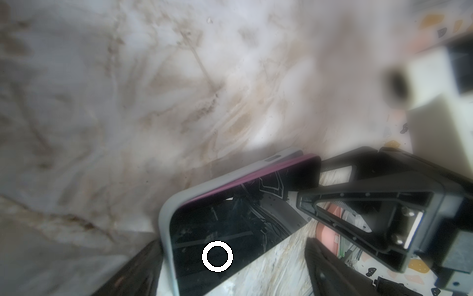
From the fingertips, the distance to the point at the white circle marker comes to 1.9 centimeters.
